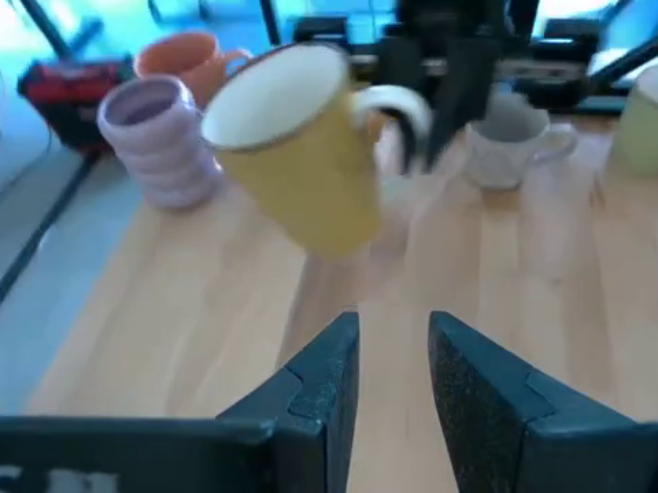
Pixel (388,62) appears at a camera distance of 10.7 in.
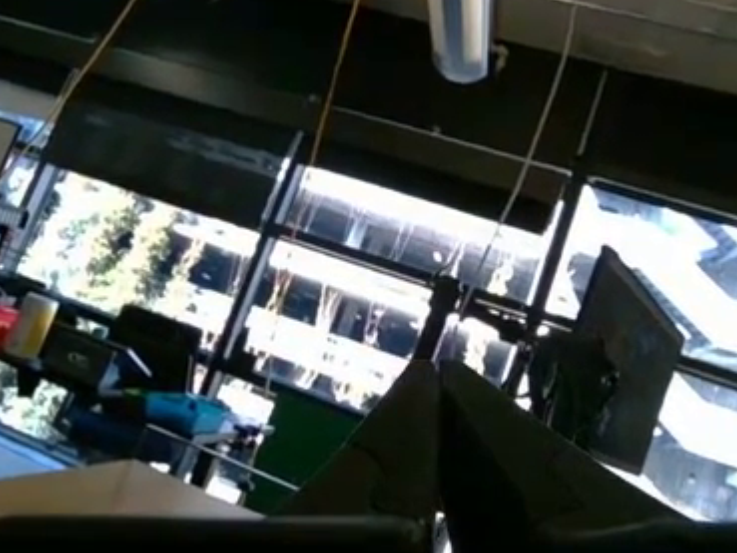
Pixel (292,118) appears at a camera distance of 153.1 in.
